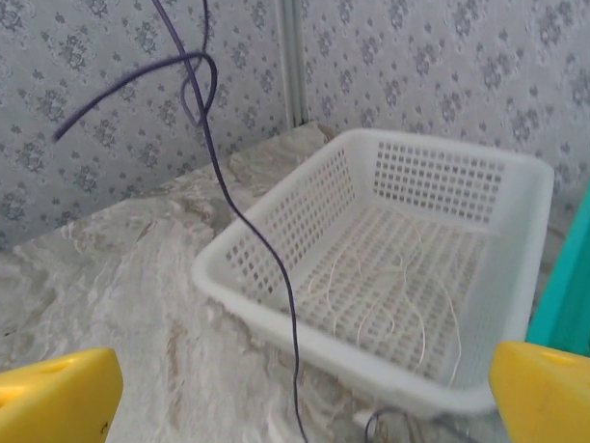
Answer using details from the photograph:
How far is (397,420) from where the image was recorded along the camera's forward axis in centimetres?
31.4

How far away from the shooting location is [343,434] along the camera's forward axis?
30.9cm

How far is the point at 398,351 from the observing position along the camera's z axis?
35.8 cm

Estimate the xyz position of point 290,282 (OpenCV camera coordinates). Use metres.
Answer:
(-0.005, 0.070, 0.438)

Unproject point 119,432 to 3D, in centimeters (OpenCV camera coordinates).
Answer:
(-15.3, 18.4, 32.7)

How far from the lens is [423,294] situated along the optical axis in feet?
1.348

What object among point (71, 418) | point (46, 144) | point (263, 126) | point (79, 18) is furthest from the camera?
point (263, 126)

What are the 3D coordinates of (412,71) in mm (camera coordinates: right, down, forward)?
(196, -250, 624)

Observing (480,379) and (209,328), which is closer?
(480,379)

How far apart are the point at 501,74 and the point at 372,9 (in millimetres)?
246

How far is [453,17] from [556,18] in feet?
0.442

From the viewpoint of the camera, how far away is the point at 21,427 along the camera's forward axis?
0.065 meters

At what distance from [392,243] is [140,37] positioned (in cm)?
52.0

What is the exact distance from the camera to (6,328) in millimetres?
435

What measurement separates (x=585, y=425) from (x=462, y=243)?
1.436 feet

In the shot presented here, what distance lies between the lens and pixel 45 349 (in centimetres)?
40.5

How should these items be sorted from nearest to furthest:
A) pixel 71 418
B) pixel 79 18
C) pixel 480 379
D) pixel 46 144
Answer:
pixel 71 418 → pixel 480 379 → pixel 79 18 → pixel 46 144

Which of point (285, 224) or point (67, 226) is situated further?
point (67, 226)

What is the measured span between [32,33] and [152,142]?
234 mm

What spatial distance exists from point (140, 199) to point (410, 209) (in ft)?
1.447

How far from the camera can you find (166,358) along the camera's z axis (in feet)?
1.259

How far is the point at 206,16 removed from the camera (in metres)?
0.655

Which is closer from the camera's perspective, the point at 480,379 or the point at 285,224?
the point at 480,379
